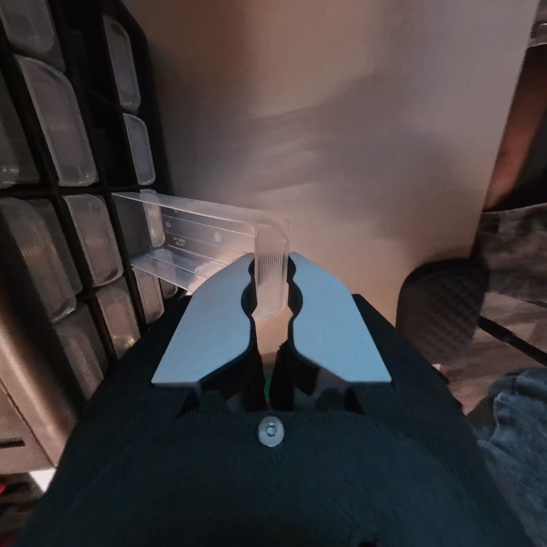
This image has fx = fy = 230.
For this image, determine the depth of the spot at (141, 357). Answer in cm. Roughly 6.9 centimeters
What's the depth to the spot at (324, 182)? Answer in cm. Roughly 28.1 centimeters
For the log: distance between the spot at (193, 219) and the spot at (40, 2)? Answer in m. Roughly 0.122 meters
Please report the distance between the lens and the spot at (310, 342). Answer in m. Roughly 0.074 meters
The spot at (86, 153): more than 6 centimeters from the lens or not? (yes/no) Yes
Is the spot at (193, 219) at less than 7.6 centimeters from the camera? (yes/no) No
